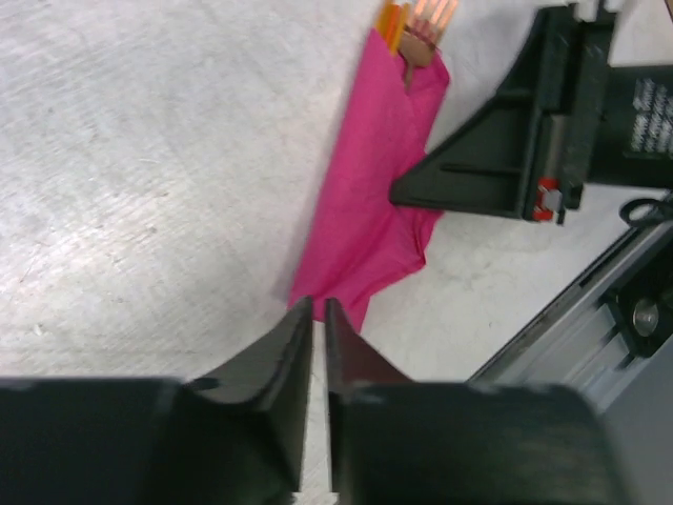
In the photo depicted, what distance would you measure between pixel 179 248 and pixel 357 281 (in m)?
0.097

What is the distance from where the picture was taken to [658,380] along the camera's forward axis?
0.348 meters

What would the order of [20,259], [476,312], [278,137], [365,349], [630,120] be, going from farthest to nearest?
[476,312] > [278,137] > [20,259] > [630,120] > [365,349]

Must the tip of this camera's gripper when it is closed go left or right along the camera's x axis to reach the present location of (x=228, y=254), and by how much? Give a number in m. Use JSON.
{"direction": "left", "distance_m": 0.054}

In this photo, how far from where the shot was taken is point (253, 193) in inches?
9.27

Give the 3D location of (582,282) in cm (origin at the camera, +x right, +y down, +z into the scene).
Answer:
(19.7, 2.0, 32.7)

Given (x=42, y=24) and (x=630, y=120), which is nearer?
(x=630, y=120)

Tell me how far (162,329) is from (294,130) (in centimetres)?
13.4

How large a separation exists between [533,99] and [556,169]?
1.45 inches

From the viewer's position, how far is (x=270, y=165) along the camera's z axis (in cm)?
23.9

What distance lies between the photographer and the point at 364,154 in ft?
0.777

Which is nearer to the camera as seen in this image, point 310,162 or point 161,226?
point 161,226

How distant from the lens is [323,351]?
0.092 metres

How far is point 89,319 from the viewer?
0.207 metres

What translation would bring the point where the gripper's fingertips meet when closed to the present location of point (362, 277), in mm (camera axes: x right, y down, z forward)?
(20, -6, 75)

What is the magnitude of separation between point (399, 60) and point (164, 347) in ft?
0.723

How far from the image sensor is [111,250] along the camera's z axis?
0.211 meters

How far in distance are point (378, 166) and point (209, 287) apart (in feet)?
0.388

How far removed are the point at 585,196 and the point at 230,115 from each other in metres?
0.274

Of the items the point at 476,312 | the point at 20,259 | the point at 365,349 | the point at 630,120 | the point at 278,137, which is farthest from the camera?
the point at 476,312

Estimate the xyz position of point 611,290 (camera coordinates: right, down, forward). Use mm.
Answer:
(224, 27, 330)

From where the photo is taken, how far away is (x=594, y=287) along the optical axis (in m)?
0.331

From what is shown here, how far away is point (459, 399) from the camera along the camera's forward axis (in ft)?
0.105

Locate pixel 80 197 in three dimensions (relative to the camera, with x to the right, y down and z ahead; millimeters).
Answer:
(-128, -30, 206)

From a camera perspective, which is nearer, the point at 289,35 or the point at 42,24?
the point at 42,24

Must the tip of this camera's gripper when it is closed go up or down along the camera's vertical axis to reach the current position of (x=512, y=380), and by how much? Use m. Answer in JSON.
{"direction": "down", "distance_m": 0.073}

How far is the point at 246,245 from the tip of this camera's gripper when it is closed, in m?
0.098
